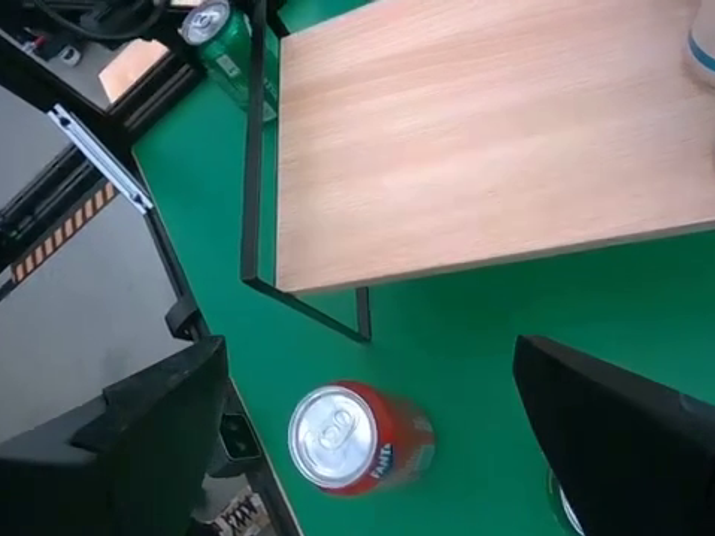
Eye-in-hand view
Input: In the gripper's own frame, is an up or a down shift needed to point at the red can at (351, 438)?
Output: down
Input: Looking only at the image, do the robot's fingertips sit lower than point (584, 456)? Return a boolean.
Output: false
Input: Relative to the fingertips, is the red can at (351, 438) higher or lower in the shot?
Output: lower
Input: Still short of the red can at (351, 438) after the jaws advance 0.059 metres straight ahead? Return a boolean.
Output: true
